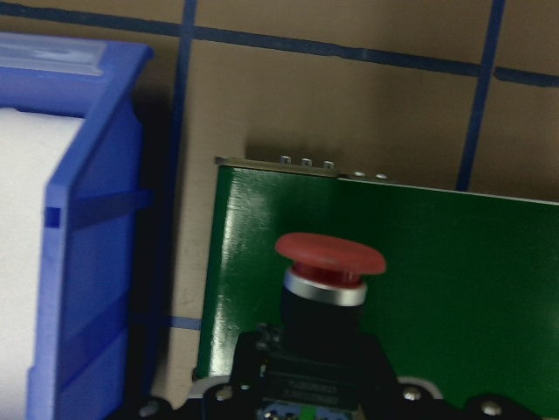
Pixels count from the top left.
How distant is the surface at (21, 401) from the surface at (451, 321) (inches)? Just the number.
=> 13.1
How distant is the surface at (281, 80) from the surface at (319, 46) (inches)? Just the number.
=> 1.5
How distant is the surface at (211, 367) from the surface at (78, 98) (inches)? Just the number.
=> 8.1
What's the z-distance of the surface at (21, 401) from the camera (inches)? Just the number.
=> 12.5
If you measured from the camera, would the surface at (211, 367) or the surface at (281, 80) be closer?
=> surface at (211, 367)
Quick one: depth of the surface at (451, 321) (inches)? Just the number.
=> 10.9
